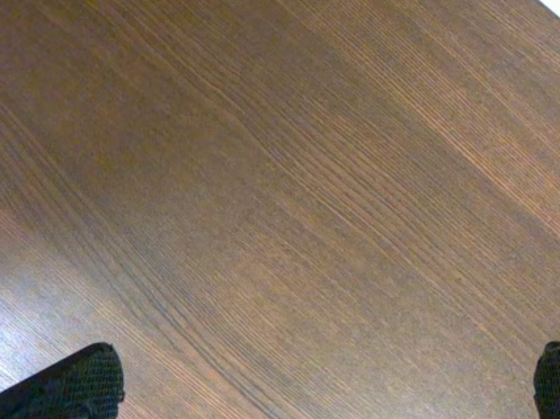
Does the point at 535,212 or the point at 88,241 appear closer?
the point at 535,212

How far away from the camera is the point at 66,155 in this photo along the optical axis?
37.5cm

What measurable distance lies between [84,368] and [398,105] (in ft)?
1.050

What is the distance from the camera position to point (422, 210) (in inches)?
13.56

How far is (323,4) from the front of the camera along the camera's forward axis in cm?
36.1

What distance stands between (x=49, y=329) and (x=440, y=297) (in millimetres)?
322

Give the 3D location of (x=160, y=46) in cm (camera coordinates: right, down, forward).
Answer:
(-9.8, -13.7, 37.2)

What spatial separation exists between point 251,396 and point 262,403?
0.012 m

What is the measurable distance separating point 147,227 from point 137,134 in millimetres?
78

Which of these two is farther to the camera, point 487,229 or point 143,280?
point 143,280

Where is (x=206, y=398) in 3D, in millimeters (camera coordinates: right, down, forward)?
(-59, 155, 355)

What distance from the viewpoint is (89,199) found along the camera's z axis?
0.371m

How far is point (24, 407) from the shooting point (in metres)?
0.072

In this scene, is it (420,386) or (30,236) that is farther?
(30,236)

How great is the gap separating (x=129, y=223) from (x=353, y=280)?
19.0 cm

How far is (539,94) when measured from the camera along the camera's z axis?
0.340 m

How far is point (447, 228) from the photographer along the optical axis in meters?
0.342

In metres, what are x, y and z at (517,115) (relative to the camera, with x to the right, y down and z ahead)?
(0.202, -0.080, 0.341)

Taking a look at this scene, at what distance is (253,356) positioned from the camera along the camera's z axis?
0.353 meters

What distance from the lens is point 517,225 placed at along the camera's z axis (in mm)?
337

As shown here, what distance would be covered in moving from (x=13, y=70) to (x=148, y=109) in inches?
4.61
